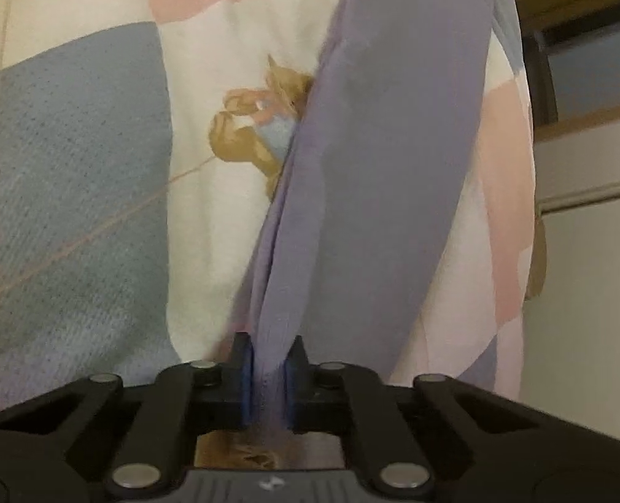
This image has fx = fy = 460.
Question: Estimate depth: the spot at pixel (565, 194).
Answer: It's about 1.250 meters away.

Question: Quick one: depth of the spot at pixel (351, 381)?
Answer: It's roughly 0.098 meters from the lens.

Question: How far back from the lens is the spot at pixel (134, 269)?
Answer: I'd say 0.125 meters.

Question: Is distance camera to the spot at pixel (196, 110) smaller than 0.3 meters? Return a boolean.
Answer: True

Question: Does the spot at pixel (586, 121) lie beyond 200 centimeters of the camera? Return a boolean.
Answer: False

